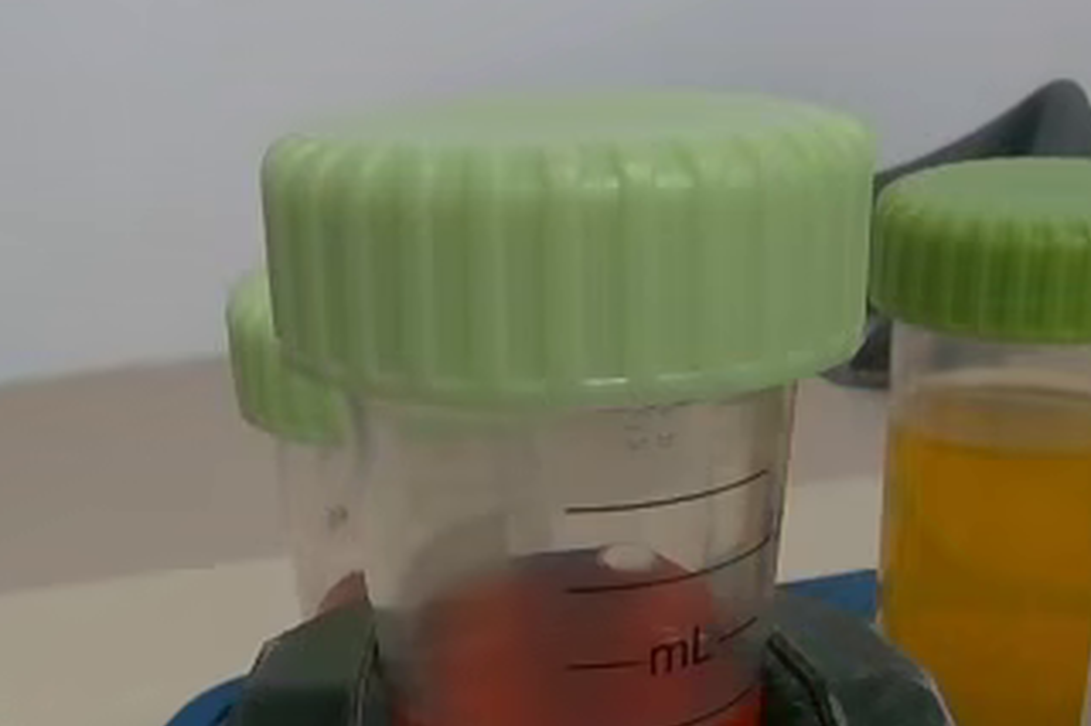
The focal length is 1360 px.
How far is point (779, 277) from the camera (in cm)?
6.7
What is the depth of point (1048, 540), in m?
0.152
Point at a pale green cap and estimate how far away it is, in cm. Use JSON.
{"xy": [506, 250], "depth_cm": 6.4}
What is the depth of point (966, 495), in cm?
15.4
